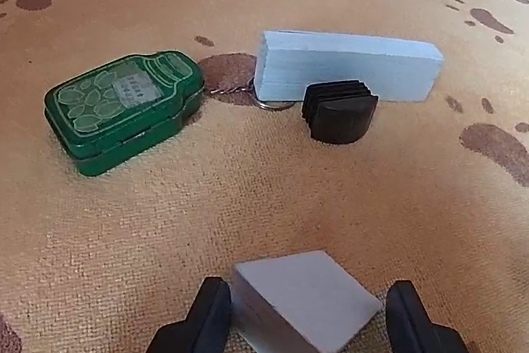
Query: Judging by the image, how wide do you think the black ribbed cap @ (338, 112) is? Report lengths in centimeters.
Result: Best guess: 3.2 cm.
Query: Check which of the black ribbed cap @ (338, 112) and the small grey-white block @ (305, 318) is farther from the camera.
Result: The black ribbed cap is the more distant one.
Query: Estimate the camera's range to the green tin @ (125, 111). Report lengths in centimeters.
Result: It's 14.6 cm away.
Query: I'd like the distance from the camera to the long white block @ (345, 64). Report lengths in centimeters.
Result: Depth: 18.3 cm.
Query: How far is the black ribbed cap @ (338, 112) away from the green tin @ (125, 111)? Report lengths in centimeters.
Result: Somewhere around 8.4 cm.
